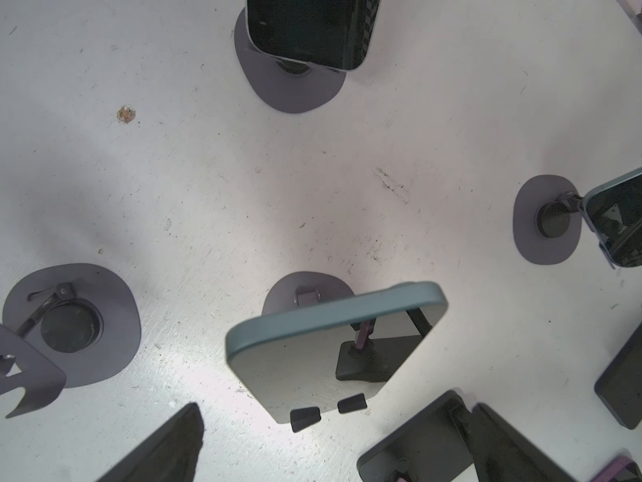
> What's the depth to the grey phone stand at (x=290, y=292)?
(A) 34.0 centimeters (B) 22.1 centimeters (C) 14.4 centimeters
(B) 22.1 centimeters
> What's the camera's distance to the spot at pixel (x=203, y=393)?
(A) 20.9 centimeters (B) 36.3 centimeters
(A) 20.9 centimeters
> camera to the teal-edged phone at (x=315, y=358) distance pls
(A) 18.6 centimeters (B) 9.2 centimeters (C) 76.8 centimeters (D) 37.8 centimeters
(B) 9.2 centimeters
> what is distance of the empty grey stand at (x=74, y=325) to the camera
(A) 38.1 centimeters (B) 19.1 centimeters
(B) 19.1 centimeters
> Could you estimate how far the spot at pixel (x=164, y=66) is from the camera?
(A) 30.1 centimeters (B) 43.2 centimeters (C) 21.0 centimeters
(C) 21.0 centimeters
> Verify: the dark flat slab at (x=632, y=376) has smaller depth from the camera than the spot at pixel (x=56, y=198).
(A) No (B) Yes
(A) No
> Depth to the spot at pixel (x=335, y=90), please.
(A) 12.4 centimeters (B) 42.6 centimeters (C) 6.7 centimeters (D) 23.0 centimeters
(D) 23.0 centimeters
